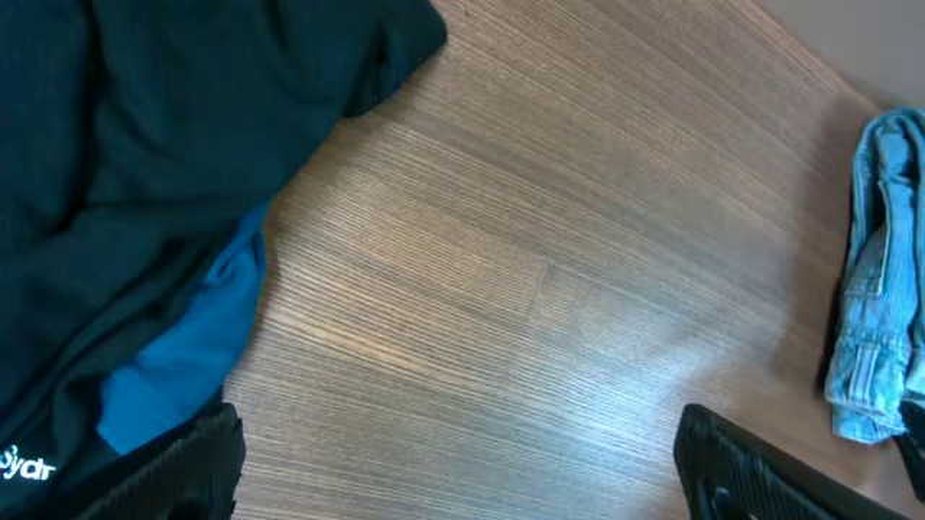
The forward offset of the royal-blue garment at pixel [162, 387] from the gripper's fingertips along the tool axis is 9.0 cm.
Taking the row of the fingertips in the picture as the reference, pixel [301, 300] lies above it.
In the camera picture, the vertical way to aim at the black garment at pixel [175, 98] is up.
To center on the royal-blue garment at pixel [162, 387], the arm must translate left.
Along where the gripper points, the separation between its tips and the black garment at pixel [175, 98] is 11.8 cm.
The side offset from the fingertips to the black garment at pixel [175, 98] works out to 11.1 cm to the left.
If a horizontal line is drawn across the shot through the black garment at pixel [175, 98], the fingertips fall below it.
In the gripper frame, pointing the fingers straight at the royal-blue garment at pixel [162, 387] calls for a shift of 13.3 cm to the left and 6.9 cm down.
